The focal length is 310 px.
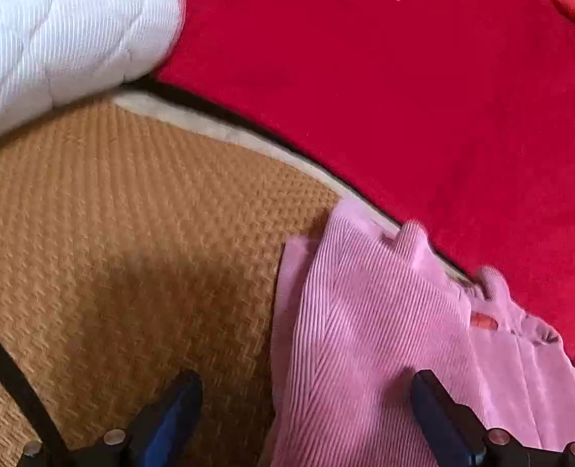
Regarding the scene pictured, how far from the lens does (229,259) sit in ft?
0.622

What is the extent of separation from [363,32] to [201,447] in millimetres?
475

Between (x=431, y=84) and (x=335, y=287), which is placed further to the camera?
(x=431, y=84)

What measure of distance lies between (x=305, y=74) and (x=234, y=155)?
0.604 feet

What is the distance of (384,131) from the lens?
394 mm

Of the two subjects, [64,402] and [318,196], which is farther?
[318,196]

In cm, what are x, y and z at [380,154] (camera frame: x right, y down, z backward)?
(12.1, -10.9, -40.0)

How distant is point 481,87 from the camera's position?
37.0 centimetres

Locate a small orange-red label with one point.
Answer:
[482, 320]

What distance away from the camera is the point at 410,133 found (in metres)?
0.395

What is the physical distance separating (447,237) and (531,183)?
0.577ft

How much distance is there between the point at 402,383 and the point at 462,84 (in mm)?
441

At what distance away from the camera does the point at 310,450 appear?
0.284 feet

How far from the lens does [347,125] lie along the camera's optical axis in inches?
15.39

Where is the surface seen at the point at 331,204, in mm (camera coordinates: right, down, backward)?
(38, -26, -276)

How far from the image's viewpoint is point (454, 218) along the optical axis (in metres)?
0.413

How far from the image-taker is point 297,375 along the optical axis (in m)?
0.112

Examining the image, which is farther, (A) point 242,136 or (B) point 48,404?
(A) point 242,136
